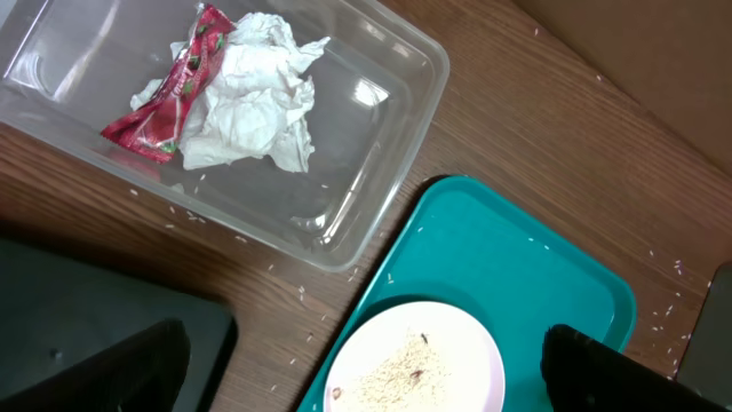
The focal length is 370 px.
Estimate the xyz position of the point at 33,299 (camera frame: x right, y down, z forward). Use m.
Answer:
(-0.275, 0.076, 0.303)

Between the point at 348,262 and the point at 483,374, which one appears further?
the point at 483,374

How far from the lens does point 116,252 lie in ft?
1.050

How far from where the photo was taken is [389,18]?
26.6 cm

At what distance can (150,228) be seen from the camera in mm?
326

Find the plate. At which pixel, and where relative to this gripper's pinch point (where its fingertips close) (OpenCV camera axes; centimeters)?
[416,366], offset (5.1, 12.8, 28.1)

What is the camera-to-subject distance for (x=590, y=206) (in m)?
0.431

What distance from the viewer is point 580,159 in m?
0.426

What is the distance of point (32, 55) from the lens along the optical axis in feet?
0.983

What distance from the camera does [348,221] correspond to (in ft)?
1.188

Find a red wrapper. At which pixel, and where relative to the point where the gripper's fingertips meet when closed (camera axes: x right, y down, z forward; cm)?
(160, 97), offset (-15.6, -11.7, 18.5)

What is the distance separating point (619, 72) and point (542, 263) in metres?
0.232

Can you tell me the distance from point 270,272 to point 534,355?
1.003 feet

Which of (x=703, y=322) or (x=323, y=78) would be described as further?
(x=703, y=322)

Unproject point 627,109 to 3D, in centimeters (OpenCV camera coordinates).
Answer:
(31.0, -11.7, 43.9)

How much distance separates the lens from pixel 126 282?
1.044 feet

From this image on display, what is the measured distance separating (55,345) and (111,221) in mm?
111

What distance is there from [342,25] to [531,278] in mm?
326

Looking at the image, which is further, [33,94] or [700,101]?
[700,101]
